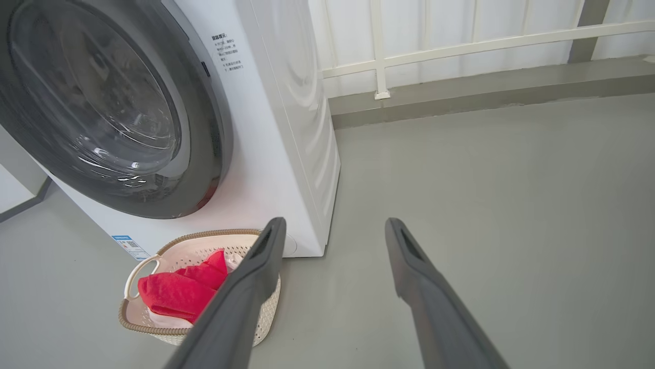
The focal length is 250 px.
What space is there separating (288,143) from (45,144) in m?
0.49

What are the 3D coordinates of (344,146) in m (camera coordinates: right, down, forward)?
(0.077, -0.148, 1.031)

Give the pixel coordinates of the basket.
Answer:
(138, 269)

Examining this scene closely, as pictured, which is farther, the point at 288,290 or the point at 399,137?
the point at 399,137

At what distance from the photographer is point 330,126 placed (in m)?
0.79

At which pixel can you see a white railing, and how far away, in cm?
[378, 51], 106.0 cm

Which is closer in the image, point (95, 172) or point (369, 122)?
point (95, 172)

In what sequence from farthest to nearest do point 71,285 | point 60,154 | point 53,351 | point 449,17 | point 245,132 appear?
point 449,17 → point 71,285 → point 53,351 → point 60,154 → point 245,132

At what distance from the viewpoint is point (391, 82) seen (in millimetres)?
1254

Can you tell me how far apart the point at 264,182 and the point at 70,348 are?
647 mm

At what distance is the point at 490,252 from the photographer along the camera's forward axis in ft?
1.71

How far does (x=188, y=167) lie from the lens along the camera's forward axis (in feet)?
1.44

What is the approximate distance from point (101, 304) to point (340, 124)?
1.04 metres

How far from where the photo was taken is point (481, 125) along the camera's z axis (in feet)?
3.02

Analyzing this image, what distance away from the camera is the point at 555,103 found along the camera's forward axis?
36.27 inches

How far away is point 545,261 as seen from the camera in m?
0.48

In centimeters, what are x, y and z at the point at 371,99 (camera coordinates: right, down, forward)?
(21.4, -38.9, 117.5)

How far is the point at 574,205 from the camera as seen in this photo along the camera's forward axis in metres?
0.56

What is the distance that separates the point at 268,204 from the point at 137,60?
314mm
